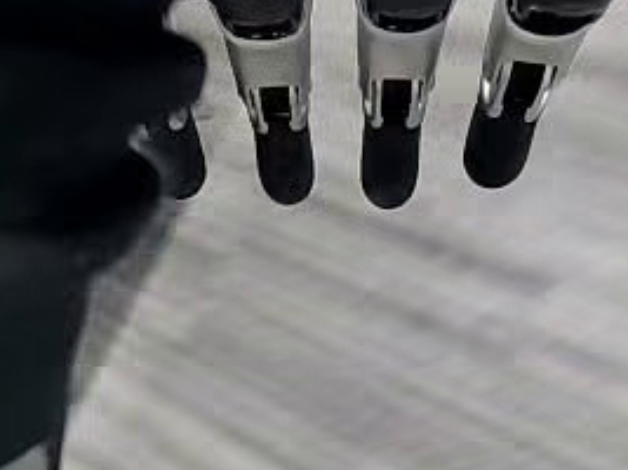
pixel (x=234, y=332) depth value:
32.3 inches
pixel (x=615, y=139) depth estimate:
29.2 inches
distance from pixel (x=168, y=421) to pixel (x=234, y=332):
4.8 inches
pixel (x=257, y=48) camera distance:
6.0 inches
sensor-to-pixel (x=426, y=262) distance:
30.0 inches
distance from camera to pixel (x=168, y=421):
31.4 inches
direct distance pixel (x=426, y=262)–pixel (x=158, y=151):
24.5 inches
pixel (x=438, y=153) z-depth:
32.4 inches
